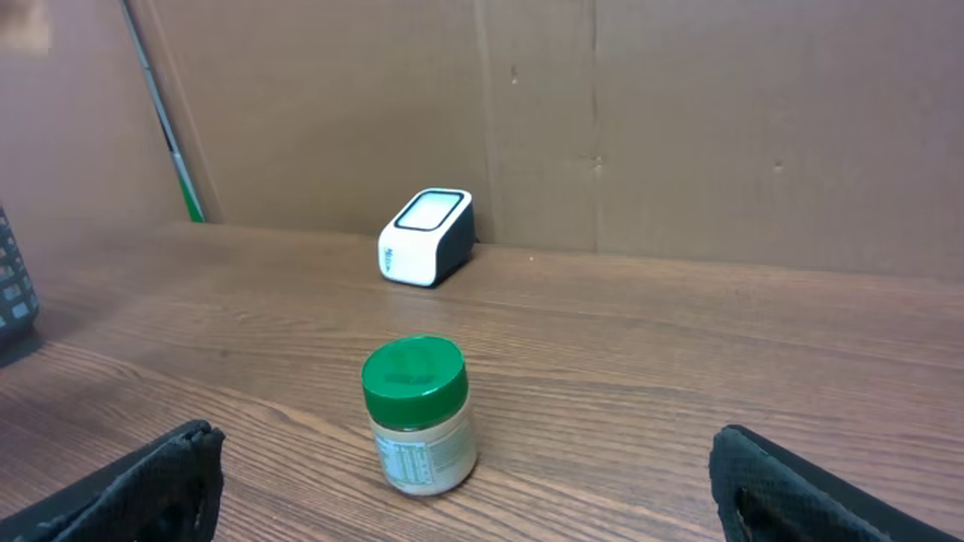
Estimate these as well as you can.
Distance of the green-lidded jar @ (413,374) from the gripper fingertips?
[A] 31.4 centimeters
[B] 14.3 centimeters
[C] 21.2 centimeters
[C]
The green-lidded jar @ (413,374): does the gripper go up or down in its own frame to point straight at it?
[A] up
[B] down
[B]
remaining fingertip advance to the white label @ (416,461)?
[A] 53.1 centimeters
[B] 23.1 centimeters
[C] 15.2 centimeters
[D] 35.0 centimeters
[C]
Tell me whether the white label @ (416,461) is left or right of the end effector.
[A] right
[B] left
[B]
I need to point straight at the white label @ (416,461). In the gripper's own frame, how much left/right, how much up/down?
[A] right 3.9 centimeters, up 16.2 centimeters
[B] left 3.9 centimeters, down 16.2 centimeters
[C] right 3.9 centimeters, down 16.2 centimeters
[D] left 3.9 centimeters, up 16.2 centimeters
[B]
